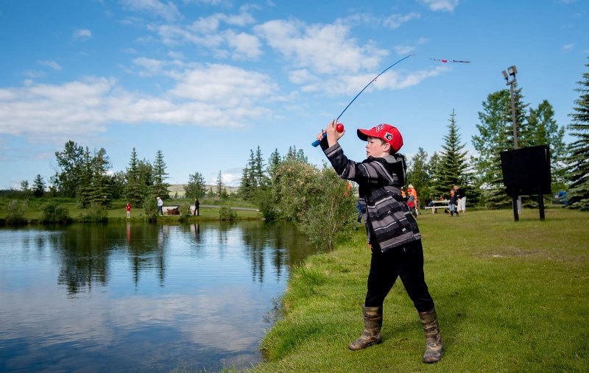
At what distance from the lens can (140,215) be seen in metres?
48.2

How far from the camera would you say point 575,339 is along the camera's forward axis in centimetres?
507

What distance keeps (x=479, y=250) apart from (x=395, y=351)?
8.38 meters

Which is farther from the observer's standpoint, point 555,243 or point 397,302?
point 555,243

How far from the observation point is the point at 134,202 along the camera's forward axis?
69312mm

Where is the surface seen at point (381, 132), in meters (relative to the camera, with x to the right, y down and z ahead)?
(0.95, -0.59, 5.25)

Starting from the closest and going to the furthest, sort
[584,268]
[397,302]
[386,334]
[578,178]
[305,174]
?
[386,334] → [397,302] → [584,268] → [305,174] → [578,178]

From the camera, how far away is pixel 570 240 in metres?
13.2

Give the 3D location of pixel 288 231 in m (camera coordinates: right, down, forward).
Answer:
(-0.40, 3.24, 34.72)

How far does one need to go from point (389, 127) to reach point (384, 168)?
547mm

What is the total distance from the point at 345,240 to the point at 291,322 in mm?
12020

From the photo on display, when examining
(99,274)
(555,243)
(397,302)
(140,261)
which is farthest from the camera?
(140,261)

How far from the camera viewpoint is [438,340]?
4.91m

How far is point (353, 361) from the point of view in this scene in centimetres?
498

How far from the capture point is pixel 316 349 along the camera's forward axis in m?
5.64

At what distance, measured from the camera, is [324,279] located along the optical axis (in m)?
10.4

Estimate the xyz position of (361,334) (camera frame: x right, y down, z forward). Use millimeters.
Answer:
(822, 1825, 5938)

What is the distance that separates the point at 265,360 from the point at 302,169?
18.8 m

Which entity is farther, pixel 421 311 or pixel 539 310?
pixel 539 310

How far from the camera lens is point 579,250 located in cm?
1131

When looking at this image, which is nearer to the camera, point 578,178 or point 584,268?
point 584,268

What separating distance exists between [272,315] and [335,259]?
3650mm

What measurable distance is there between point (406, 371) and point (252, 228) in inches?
1325
